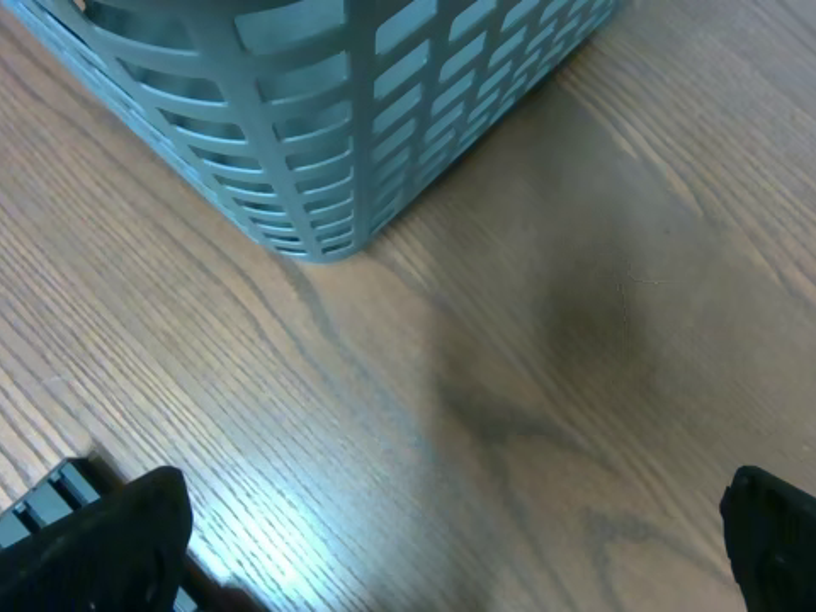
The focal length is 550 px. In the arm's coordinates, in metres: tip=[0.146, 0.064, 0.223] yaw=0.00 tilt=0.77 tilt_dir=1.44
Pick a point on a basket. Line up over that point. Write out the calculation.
Basket: pixel (306, 102)
Where the gripper would land: (396, 487)
Error right in the image ~ -0.038 m
Error up in the image ~ 0.106 m
Image right, in the arm's axes = (cos(yaw), sin(yaw)) = (cos(0.00), sin(0.00)) = (1.000, 0.000)
Image up, in the arm's axes = (-sin(yaw), cos(yaw)) = (0.000, 1.000)
Move = error right * image right + error up * image up = -0.038 * (1.000, 0.000) + 0.106 * (0.000, 1.000) = (-0.038, 0.106) m
Target = tip + move = (0.146, 0.064) + (-0.038, 0.106) = (0.108, 0.170) m
Distance to move = sqrt((-0.038)**2 + 0.106**2) = 0.113 m
Lined up before moving (within 0.02 m)? 0.113 >= 0.02, so no
